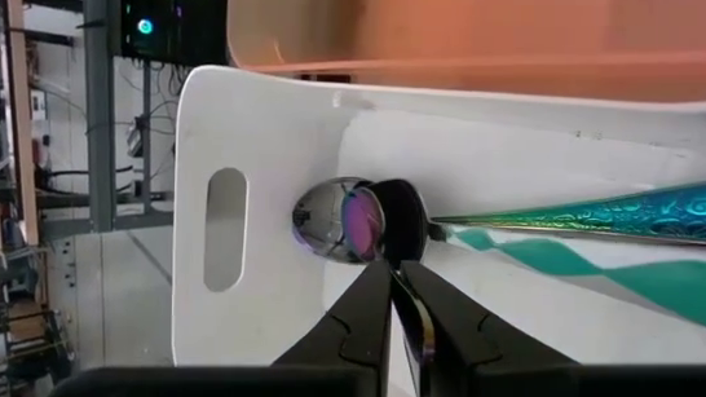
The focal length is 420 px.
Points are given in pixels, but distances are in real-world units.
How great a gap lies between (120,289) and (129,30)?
2.842 meters

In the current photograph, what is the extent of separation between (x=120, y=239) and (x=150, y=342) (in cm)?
101.9

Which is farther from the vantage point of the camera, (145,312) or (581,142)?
(145,312)

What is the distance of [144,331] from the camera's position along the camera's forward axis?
343.1cm

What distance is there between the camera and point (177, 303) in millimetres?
176

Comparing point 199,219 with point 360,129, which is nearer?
point 199,219

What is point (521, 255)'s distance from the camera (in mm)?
141

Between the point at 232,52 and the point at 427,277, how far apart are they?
11.3 cm

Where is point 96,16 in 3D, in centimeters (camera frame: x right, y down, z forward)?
(-116.7, -82.9, 188.3)

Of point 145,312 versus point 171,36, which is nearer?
point 171,36

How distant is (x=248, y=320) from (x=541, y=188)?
5.39 inches

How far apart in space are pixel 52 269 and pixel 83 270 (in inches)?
37.36

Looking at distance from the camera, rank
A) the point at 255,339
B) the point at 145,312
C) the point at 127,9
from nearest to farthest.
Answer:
the point at 255,339, the point at 127,9, the point at 145,312

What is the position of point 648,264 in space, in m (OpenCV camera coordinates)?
(0.082, 0.018, 0.115)

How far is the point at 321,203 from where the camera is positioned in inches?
7.08

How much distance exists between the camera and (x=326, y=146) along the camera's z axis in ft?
0.645

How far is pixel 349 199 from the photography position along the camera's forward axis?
0.163 m

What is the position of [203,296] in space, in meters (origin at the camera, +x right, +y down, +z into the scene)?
(-0.065, 0.043, 0.181)

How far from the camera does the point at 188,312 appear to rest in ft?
0.585

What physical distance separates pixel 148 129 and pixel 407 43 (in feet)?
8.055

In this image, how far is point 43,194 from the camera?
8.012 ft

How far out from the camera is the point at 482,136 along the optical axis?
152 millimetres

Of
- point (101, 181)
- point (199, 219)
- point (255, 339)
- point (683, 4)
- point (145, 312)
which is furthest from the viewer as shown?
point (145, 312)
